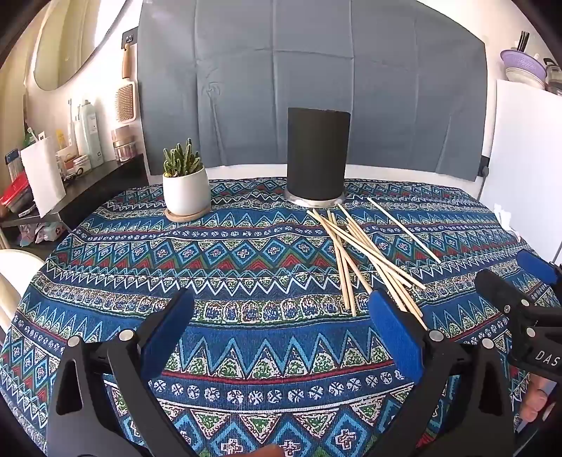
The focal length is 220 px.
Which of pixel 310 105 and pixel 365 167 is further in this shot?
pixel 365 167

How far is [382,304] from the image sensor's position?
8.7 cm

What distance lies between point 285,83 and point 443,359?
1.867ft

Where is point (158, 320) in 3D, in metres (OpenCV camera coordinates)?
(-0.047, 0.035, 0.069)

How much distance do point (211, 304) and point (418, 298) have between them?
212 millimetres

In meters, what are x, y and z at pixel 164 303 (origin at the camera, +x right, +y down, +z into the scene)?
(-0.116, 0.075, 0.186)

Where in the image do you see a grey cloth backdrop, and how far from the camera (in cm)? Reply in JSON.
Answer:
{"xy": [309, 81], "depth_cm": 44.5}

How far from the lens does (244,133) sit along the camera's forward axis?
51.7 cm

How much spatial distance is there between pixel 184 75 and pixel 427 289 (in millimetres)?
663

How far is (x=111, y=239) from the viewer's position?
0.273 meters

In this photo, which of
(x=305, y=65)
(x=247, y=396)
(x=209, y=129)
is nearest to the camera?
(x=247, y=396)

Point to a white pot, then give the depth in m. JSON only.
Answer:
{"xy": [186, 186], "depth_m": 0.294}

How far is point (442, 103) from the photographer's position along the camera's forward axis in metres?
0.453

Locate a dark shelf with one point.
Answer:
(81, 186)

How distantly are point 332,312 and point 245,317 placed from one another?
78 mm

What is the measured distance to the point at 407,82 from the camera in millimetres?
431

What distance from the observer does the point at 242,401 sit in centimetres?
11.5

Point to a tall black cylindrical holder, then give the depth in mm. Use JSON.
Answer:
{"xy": [318, 155], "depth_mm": 322}

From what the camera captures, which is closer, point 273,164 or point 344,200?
point 344,200

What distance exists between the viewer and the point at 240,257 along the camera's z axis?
25.3 cm

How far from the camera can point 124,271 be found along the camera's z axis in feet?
0.715
